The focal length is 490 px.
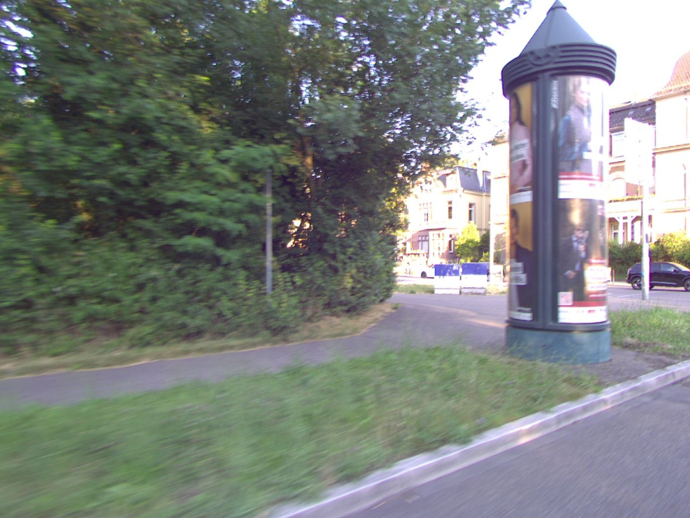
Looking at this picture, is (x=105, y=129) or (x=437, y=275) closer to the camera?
(x=105, y=129)

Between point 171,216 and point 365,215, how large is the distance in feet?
16.1

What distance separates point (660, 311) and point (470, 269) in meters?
10.5

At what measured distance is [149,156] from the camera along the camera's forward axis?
313 inches

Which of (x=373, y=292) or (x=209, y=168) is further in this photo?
(x=373, y=292)

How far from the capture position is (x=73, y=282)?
7.23m

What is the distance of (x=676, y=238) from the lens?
3594 cm

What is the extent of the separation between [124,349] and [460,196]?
55.3 meters

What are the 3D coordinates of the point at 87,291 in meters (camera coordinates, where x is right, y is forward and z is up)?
(-3.78, 7.34, -0.46)

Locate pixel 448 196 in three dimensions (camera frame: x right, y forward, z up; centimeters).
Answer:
(1293, 6030, 752)

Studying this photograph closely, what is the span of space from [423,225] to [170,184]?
56.8 metres

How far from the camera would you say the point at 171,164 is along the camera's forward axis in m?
8.41

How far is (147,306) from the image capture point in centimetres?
772

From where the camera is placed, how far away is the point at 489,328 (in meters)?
9.76

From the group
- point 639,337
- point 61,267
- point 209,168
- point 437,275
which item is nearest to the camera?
point 61,267

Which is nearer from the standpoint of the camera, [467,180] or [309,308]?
[309,308]

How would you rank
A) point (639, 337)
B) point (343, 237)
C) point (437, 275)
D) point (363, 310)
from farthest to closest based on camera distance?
1. point (437, 275)
2. point (363, 310)
3. point (343, 237)
4. point (639, 337)

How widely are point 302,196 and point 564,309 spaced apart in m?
6.83

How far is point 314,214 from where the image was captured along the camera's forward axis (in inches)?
424

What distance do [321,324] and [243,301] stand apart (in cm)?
169

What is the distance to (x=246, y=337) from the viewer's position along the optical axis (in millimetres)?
8311

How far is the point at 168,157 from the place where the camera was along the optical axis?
8.37 m

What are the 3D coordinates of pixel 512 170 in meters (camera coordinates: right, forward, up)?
(2.58, 7.40, 1.30)
